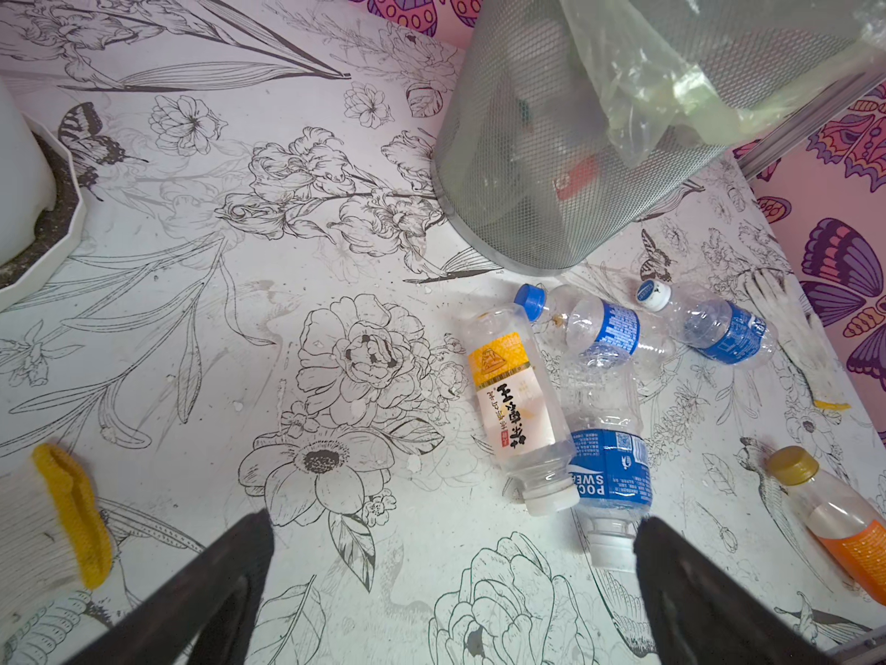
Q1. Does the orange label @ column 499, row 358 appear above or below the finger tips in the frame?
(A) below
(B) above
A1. (B)

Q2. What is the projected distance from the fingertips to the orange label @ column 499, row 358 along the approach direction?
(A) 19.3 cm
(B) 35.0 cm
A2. (A)

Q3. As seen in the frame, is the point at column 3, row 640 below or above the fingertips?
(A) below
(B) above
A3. (A)

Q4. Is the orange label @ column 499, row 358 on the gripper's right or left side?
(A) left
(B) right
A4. (B)

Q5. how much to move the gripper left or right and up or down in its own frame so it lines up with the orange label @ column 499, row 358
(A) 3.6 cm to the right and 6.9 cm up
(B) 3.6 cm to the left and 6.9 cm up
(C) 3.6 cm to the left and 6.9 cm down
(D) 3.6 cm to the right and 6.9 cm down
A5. (D)

